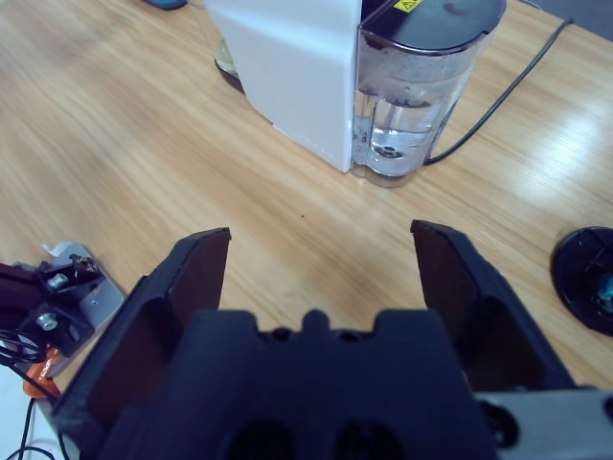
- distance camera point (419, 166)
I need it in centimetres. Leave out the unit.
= 31.2
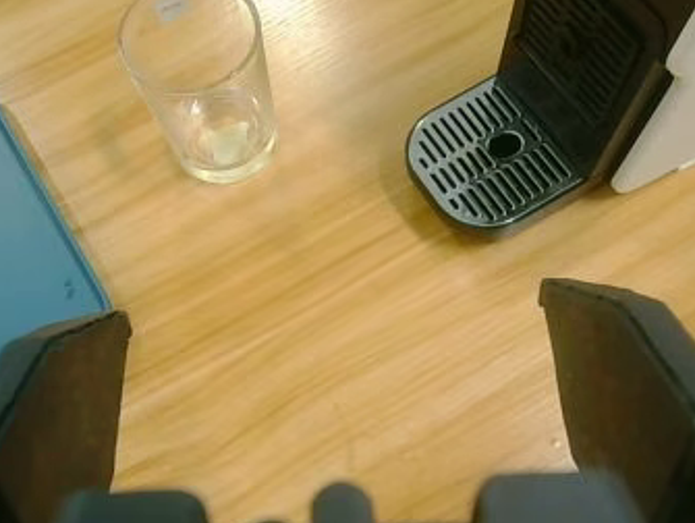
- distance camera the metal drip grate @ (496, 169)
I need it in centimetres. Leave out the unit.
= 35.3
